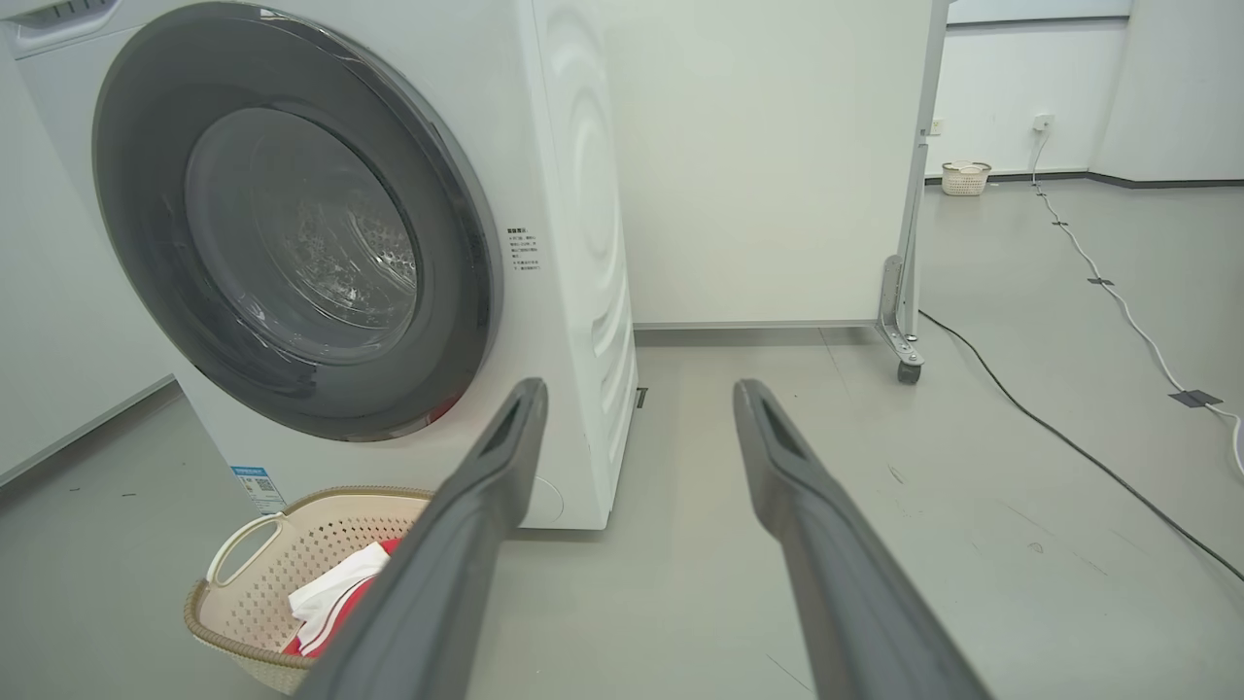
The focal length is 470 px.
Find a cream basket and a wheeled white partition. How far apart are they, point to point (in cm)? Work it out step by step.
Cream basket: pixel (243, 592), depth ≈ 57.4 cm
Wheeled white partition: pixel (905, 321), depth ≈ 110.1 cm
Gap in the image plane ≈ 121.2 cm
Depth gap = 110.1 - 57.4 = 52.7 cm
Distance = √(gap in the image plane² + depth gap²) = √(121.2² + 52.7²) = 132.2 cm
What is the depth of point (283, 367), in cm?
61.6
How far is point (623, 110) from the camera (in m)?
0.992
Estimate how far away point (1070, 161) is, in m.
2.537
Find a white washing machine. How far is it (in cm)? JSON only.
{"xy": [574, 253], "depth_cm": 57.7}
